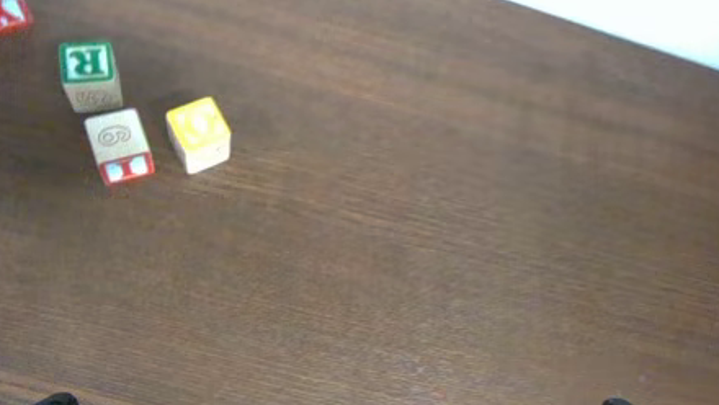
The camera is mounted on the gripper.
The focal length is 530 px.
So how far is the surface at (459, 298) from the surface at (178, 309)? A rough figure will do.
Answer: They're about 0.18 m apart.
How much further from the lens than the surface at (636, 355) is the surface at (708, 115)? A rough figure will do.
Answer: by 0.12 m
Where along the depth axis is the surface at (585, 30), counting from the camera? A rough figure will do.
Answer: 0.50 m, roughly.
